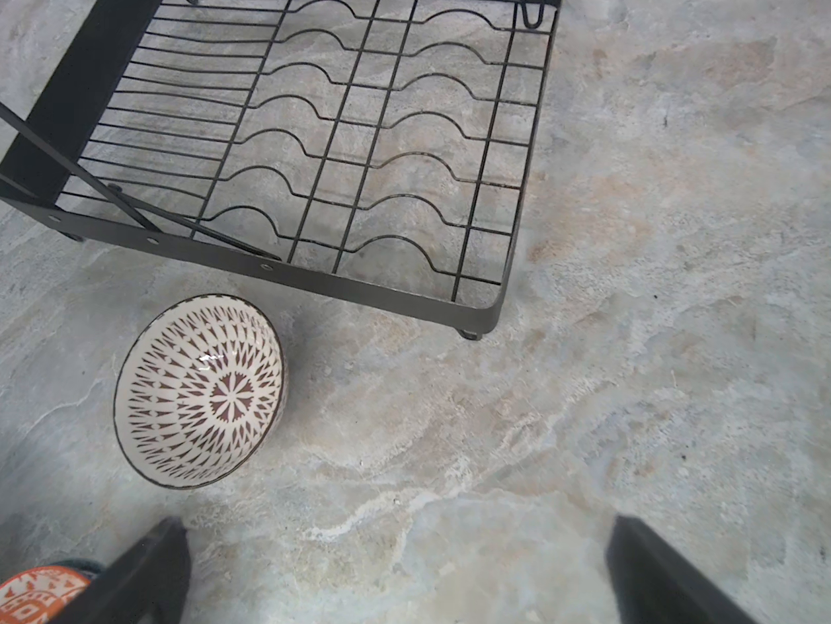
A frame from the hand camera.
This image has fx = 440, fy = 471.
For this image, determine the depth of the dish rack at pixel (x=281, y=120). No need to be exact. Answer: Roughly 40cm.
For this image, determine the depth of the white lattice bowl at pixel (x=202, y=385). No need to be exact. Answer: Roughly 32cm.
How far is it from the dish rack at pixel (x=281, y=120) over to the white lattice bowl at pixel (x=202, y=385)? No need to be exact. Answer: approx 23cm
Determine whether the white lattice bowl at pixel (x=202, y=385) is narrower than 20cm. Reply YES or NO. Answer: YES
